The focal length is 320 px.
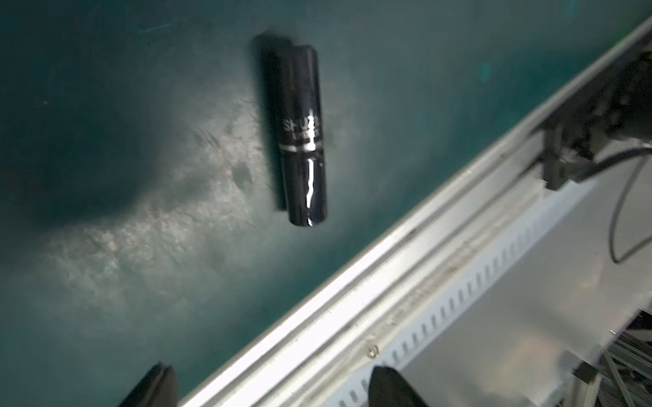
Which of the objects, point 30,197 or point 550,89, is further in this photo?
point 550,89

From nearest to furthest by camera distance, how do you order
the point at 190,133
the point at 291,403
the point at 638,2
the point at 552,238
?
the point at 190,133
the point at 291,403
the point at 638,2
the point at 552,238

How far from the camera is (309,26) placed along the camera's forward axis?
0.143 metres

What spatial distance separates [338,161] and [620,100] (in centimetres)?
27.2

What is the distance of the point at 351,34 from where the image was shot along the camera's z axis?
0.157 meters

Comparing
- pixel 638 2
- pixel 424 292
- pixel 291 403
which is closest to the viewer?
pixel 291 403

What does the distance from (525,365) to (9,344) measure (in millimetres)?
539

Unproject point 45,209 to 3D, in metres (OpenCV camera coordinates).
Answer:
(-0.104, 0.002, 0.105)

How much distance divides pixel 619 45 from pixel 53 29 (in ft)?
1.287

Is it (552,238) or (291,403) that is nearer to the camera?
(291,403)

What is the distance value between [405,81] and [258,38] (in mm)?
89

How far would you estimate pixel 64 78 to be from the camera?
3.79 inches

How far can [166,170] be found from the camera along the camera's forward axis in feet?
0.414

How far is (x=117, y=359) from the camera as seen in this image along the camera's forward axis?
5.54 inches

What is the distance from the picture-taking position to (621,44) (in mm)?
306

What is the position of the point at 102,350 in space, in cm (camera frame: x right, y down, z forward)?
(-10.3, 6.4, 13.5)

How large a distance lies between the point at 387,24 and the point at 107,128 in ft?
0.449

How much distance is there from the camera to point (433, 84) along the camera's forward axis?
0.652 feet

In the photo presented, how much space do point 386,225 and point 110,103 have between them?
0.168m

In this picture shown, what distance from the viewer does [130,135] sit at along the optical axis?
4.49 inches

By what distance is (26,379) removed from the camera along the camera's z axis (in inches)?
4.69

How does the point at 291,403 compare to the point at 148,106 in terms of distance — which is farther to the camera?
the point at 291,403

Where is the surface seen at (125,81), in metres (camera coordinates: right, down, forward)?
(-0.073, -0.042, 0.107)
